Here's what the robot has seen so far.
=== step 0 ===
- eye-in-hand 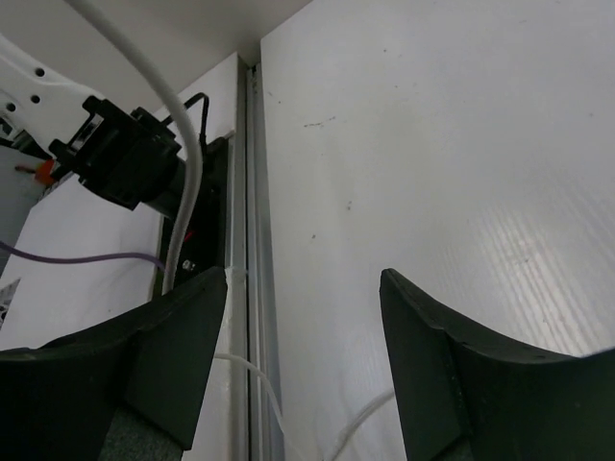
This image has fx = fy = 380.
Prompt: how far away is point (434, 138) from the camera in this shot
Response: 30.5 centimetres

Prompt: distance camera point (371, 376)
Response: 24.3 centimetres

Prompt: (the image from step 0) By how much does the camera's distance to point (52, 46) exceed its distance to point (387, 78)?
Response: 17.8 centimetres

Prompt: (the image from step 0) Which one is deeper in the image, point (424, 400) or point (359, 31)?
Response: point (359, 31)

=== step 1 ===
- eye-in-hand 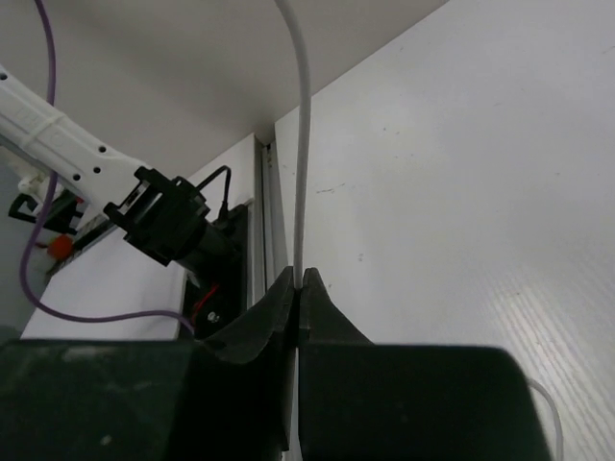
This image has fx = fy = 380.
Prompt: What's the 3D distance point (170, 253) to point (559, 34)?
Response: 47.1 centimetres

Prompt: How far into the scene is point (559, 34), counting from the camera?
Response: 39.4 centimetres

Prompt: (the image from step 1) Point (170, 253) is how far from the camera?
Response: 39.6 centimetres

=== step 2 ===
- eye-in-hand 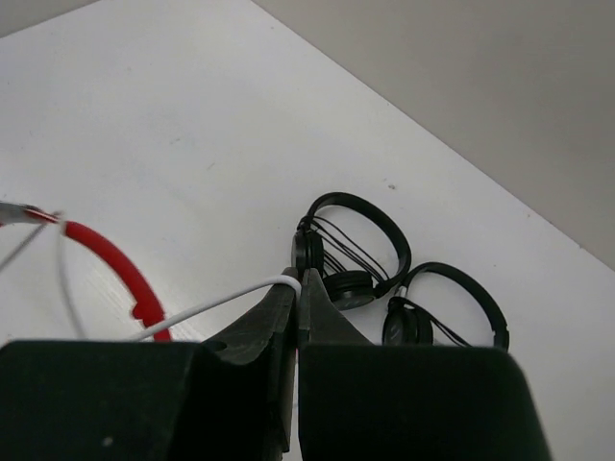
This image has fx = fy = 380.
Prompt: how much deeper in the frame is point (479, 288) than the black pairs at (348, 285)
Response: 8.5 centimetres

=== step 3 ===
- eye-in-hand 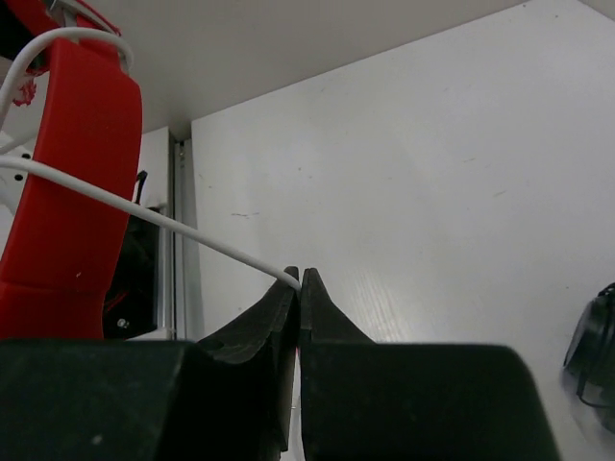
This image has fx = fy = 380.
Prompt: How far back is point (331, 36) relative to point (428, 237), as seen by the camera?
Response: 19.9 centimetres

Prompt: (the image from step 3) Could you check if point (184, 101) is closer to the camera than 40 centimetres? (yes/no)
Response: no

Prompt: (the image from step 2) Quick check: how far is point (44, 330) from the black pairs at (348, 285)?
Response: 32.2 centimetres

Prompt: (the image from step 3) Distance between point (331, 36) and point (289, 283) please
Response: 61.3 centimetres

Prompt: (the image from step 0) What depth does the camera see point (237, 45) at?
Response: 58.6 centimetres

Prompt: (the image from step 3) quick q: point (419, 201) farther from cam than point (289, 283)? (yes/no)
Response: yes

